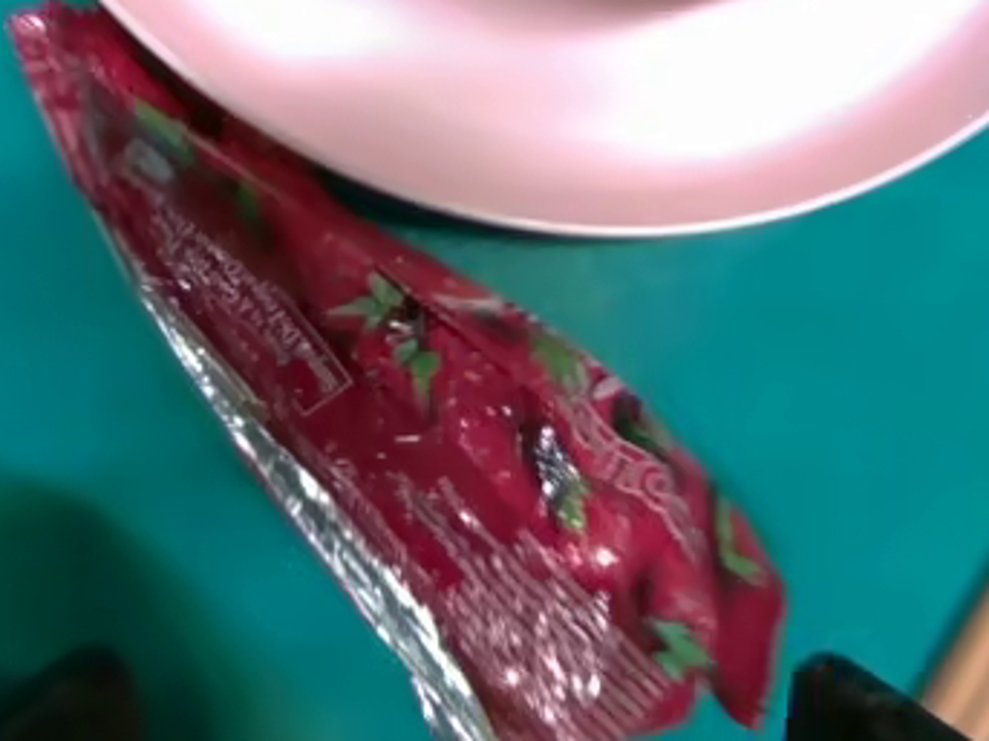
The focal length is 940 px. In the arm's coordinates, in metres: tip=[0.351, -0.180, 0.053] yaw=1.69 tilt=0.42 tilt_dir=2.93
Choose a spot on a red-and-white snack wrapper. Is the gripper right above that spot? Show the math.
Red-and-white snack wrapper: pixel (439, 520)
Where the gripper would land: (430, 608)
Error right in the picture: about 0.000 m
Error up in the picture: about 0.012 m
Picture right, in the arm's axes = (cos(yaw), sin(yaw)) = (cos(1.69), sin(1.69)) = (-0.119, 0.993)
Picture up, in the arm's axes = (-sin(yaw), cos(yaw)) = (-0.993, -0.119)
Move = error right * picture right + error up * picture up = 0.000 * (-0.119, 0.993) + 0.012 * (-0.993, -0.119) = (-0.012, -0.001) m
Goal = tip + move = (0.351, -0.180) + (-0.012, -0.001) = (0.339, -0.181) m
Length of the move = sqrt((-0.012)^2 + (-0.001)^2) = 0.012 m
Lined up (within 0.02 m)? 0.012 < 0.02, so yes
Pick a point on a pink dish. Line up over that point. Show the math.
Pink dish: pixel (638, 76)
Where the gripper would land: (430, 608)
Error right in the picture: about 0.032 m
Error up in the picture: about 0.074 m
Picture right, in the arm's axes = (cos(yaw), sin(yaw)) = (cos(1.69), sin(1.69)) = (-0.119, 0.993)
Picture up, in the arm's axes = (-sin(yaw), cos(yaw)) = (-0.993, -0.119)
Move = error right * picture right + error up * picture up = 0.032 * (-0.119, 0.993) + 0.074 * (-0.993, -0.119) = (-0.077, 0.023) m
Goal = tip + move = (0.351, -0.180) + (-0.077, 0.023) = (0.274, -0.157) m
Length of the move = sqrt((-0.077)^2 + 0.023^2) = 0.080 m
Lined up before the move (within 0.02 m)? 0.080 >= 0.02, so no
